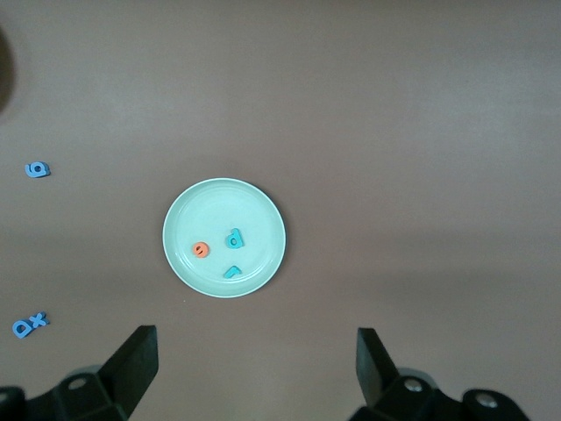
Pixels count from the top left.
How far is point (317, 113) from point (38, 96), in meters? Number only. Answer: 0.452
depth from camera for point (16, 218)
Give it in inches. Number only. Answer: 22.7
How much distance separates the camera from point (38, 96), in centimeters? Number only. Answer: 54.3
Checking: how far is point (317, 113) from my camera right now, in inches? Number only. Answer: 21.1
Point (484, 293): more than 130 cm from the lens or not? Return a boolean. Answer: false
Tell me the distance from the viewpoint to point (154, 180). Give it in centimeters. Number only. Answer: 56.0
